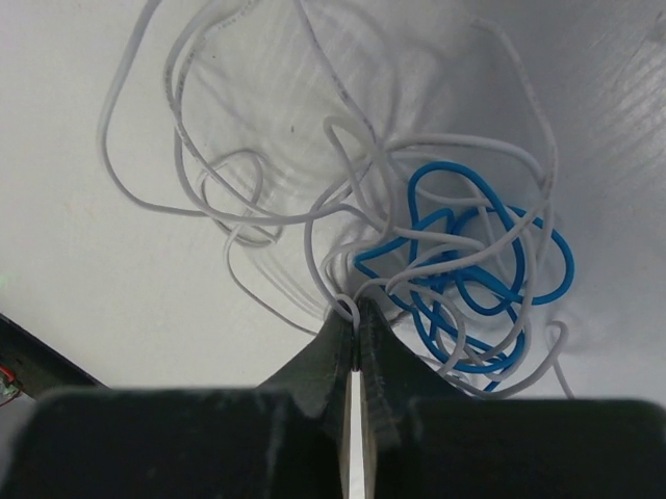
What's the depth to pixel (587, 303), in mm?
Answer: 115 mm
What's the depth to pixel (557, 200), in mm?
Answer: 102 mm
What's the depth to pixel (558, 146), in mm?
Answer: 95 mm
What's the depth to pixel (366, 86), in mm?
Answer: 105 mm
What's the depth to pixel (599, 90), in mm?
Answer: 85 mm
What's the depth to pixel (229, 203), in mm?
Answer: 147 mm
